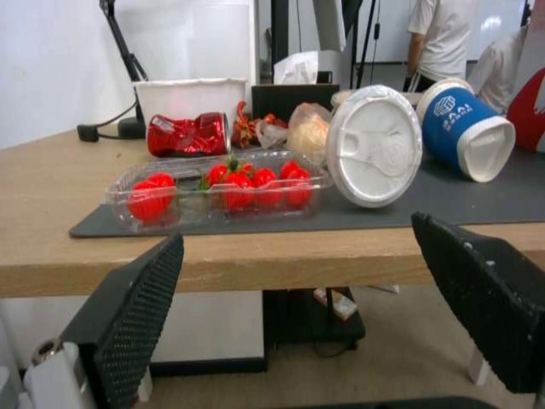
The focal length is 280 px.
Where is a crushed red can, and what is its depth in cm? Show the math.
Pixel: (188, 134)
Opposite edges: (147, 137), (226, 133)
Apparent size = sqrt((226 - 147)^2 + (137 - 133)^2) = 79 px
Real size ≈ 12.4 cm
Distance = focal length * real size / apparent size = 280 * 12.4 / 79 = 43.9 cm
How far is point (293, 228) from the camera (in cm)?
23.6
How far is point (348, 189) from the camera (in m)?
0.252
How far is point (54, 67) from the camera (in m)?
0.750
